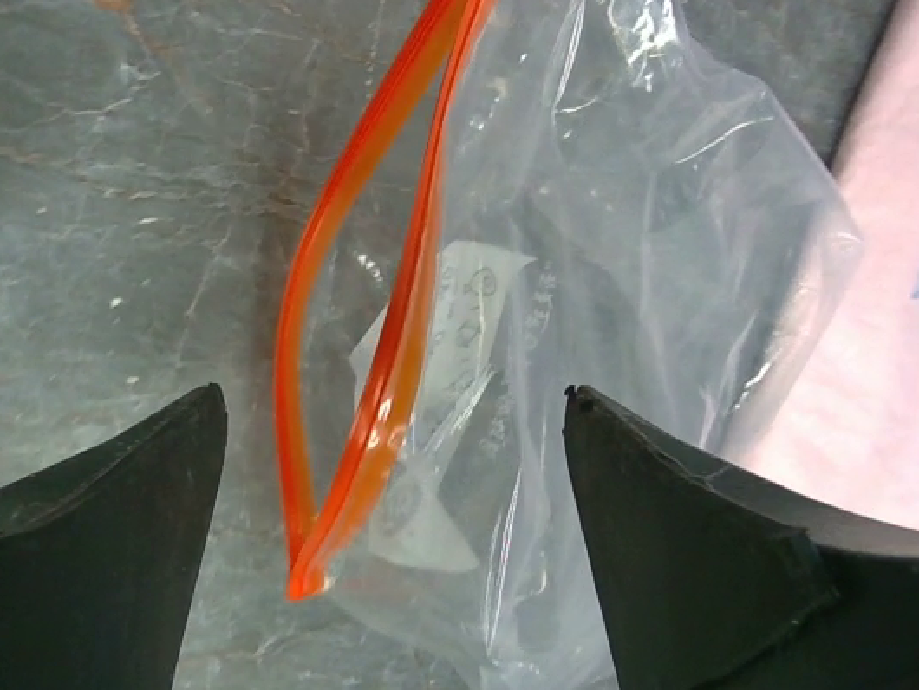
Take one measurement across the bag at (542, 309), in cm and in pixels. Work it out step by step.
Actual size ~ 28.1 cm
Edge pixels: (366, 623), (692, 44)
Apparent size = sqrt((692 - 366)**2 + (623 - 44)**2) = 664 px
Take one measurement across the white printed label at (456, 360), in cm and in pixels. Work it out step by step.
Actual size ~ 13.6 cm
Edge pixels: (418, 568), (478, 244)
Apparent size = sqrt((478 - 418)**2 + (568 - 244)**2) = 330 px
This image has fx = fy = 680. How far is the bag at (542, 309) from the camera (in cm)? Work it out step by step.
Distance = focal length * actual size / apparent size = 680 * 28.1 / 664 = 28.8 cm
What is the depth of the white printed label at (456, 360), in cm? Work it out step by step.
Distance = focal length * actual size / apparent size = 680 * 13.6 / 330 = 28.0 cm
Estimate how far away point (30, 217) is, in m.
0.19
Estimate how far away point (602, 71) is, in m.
0.27
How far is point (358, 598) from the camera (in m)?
0.27
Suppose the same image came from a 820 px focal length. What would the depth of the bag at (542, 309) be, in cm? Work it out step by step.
Distance = focal length * actual size / apparent size = 820 * 28.1 / 664 = 34.7 cm
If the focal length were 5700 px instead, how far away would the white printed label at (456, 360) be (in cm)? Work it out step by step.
Distance = focal length * actual size / apparent size = 5700 * 13.6 / 330 = 234.9 cm
